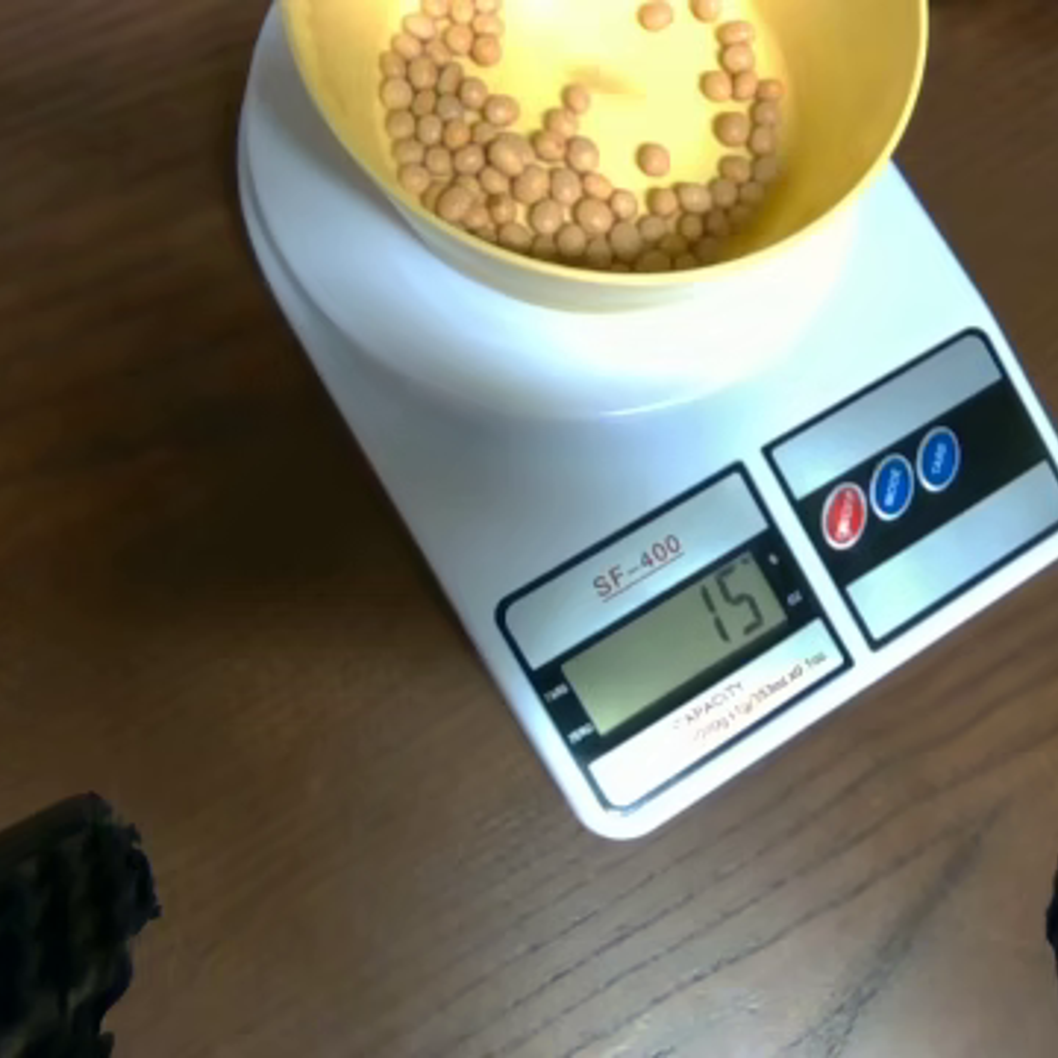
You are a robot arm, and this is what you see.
(1) Before I go further, how long is the display? A rough figure will do.
Solution: approximately 5 centimetres
(2) With the gripper opened to 3 centimetres, will the display fit between the fingers? True or false?
Solution: true
(3) How far from the camera would you say the display is? A rough figure will do.
Solution: approximately 22 centimetres
(4) What distance is the pale yellow bowl from the camera at? A rough figure will do.
Solution: approximately 19 centimetres
